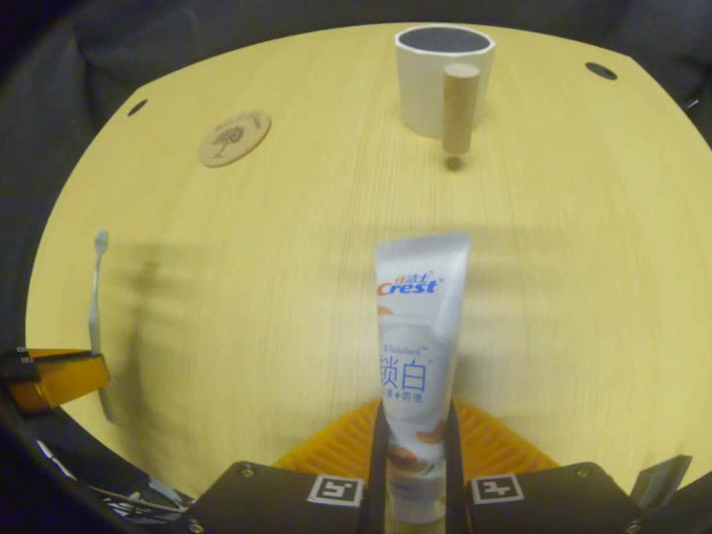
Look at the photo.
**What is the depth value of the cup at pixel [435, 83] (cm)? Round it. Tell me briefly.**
Maybe 20 cm.

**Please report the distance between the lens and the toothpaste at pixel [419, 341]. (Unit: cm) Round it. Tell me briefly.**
11 cm or so.

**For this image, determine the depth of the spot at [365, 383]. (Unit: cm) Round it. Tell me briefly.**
It's 20 cm away.

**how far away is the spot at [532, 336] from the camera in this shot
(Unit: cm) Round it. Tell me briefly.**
The camera is 18 cm from the spot at [532, 336].

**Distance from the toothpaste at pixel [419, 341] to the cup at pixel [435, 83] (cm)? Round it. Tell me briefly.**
Just about 22 cm.

